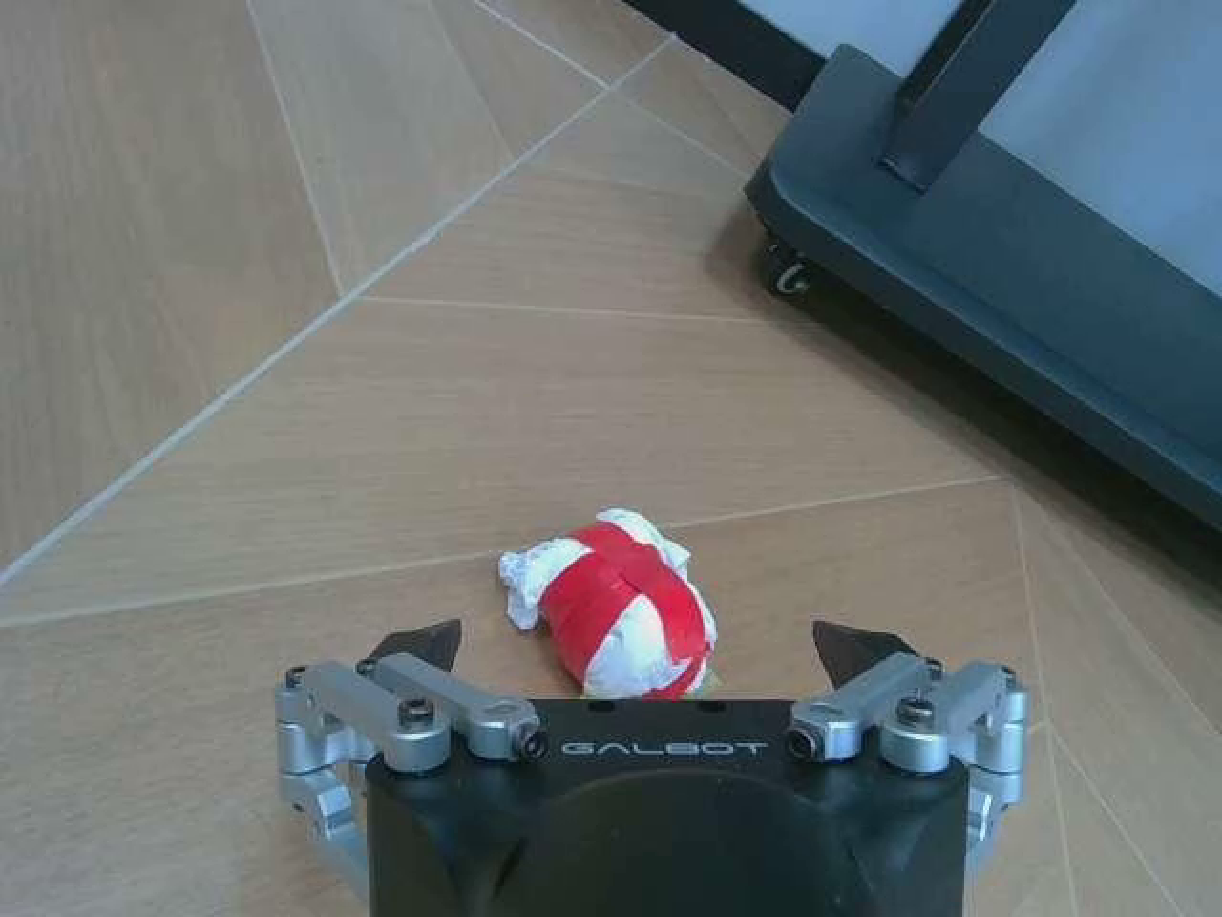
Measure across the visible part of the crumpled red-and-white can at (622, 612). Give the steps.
Real size ≈ 5.2 cm
Endpoints: (552, 643), (692, 582)
Apparent size = √((692 - 552)² + (643 - 582)²) = 153 px
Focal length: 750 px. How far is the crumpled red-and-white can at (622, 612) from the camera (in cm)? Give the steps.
Distance = focal length · real size / apparent size = 750 · 5.2 / 153 = 25.5 cm
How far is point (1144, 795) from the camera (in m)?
0.363
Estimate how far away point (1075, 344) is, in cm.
46.6
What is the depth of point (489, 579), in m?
0.277
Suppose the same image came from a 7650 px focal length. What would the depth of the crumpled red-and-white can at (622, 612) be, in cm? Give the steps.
Distance = focal length · real size / apparent size = 7650 · 5.2 / 153 = 260.0 cm
